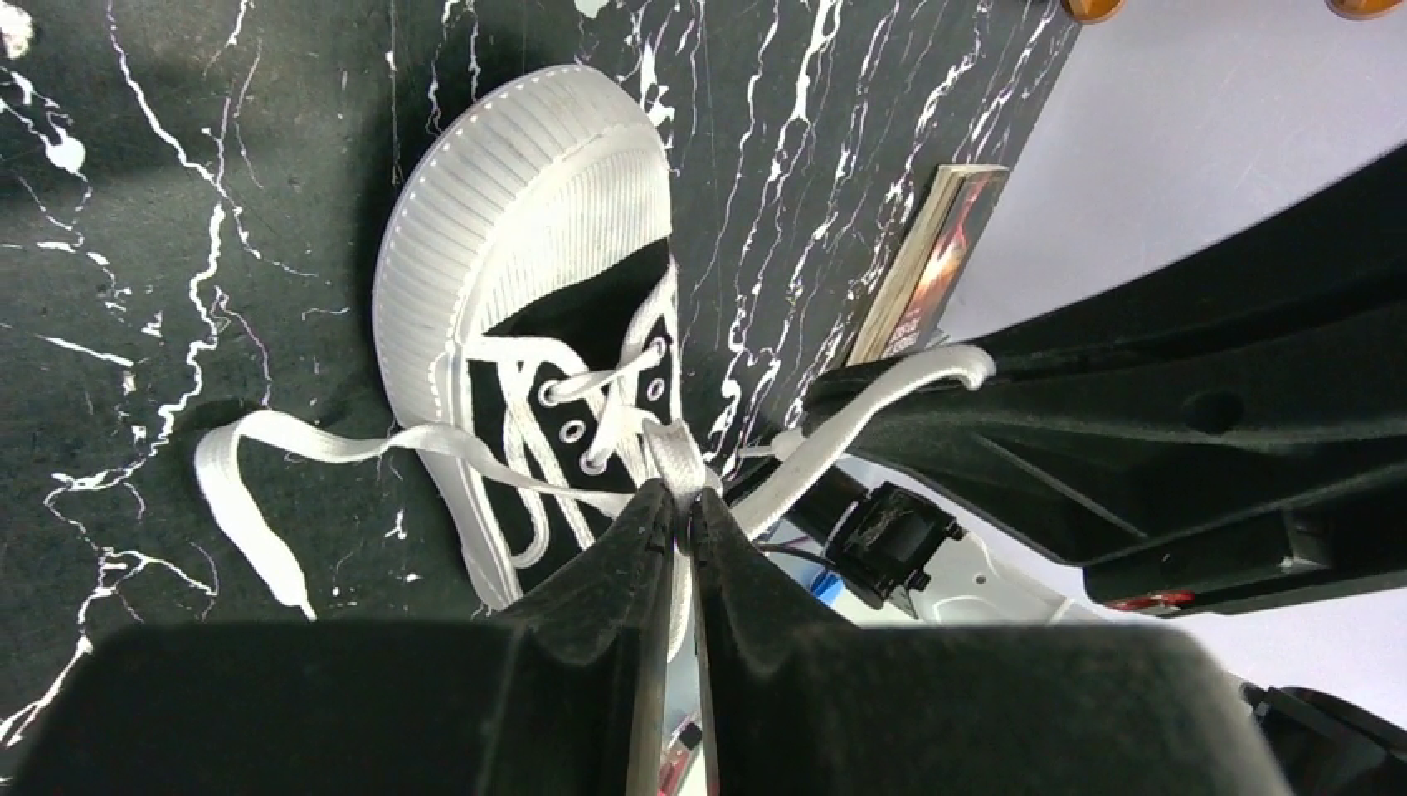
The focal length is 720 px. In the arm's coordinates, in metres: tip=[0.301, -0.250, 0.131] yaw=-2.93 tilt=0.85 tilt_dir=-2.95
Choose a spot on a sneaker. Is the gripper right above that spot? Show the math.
Sneaker: pixel (525, 315)
Going straight down, the gripper lands at: (430, 300)
Gap right in the image ≈ 0.019 m
Gap up in the image ≈ -0.011 m
Image right, in the arm's axes = (cos(yaw), sin(yaw)) = (cos(-2.93), sin(-2.93)) = (-0.978, -0.210)
Image up, in the arm's axes = (-sin(yaw), cos(yaw)) = (0.210, -0.978)
Move = gap right · image right + gap up · image up = 0.019 · (-0.978, -0.210) + (-0.011) · (0.210, -0.978) = (-0.021, 0.007) m
New position = tip + move = (0.301, -0.250) + (-0.021, 0.007) = (0.280, -0.243) m
Distance to move = √((-0.021)² + 0.007²) = 0.022 m
Lined up (within 0.02 m)? 0.022 ≥ 0.02, so no
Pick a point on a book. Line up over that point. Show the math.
Book: pixel (911, 272)
Going straight down, the gripper lands at: (430, 300)
Gap right in the image ≈ 0.356 m
Gap up in the image ≈ -0.223 m, ignoring height (the point only appears above the landing spot because of the viewpoint)
Image right, in the arm's axes = (cos(yaw), sin(yaw)) = (cos(-2.93), sin(-2.93)) = (-0.978, -0.210)
Image up, in the arm's axes = (-sin(yaw), cos(yaw)) = (0.210, -0.978)
Move = gap right · image right + gap up · image up = 0.356 · (-0.978, -0.210) + (-0.223) · (0.210, -0.978) = (-0.395, 0.143) m
New position = tip + move = (0.301, -0.250) + (-0.395, 0.143) = (-0.094, -0.107) m
Distance to move = √((-0.395)² + 0.143²) = 0.420 m
Lined up before moving (within 0.02 m)? 0.420 ≥ 0.02, so no
